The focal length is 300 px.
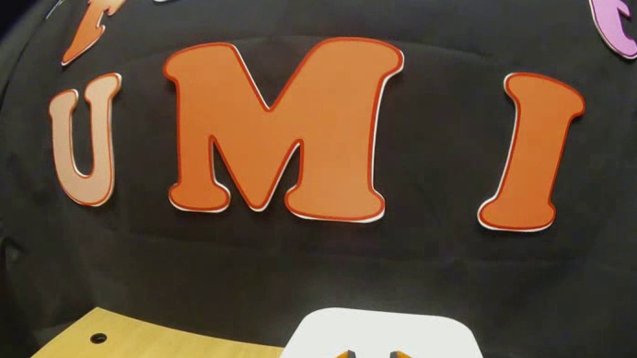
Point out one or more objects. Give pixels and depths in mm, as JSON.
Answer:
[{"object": "bin lid", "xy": [379, 337], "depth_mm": 264}]

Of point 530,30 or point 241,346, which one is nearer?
point 530,30

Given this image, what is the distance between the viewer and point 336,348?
0.808 ft

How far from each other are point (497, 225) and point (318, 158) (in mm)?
299

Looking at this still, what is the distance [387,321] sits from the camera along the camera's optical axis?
29.2 cm

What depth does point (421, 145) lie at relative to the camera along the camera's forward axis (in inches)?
15.37

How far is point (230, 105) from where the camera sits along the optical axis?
1.303 feet

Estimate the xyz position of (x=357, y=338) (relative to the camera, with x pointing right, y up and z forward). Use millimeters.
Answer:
(36, -187, 264)

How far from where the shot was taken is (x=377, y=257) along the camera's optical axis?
431 millimetres

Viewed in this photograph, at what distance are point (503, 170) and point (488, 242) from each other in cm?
13.5

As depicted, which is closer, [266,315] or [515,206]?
[515,206]

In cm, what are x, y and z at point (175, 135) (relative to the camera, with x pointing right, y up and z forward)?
(-22.5, 8.4, 42.0)

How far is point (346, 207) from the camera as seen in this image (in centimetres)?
41.7

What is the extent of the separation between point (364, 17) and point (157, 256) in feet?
1.864

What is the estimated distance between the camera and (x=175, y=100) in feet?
1.339

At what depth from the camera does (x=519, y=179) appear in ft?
1.240

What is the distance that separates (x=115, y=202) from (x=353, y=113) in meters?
0.458
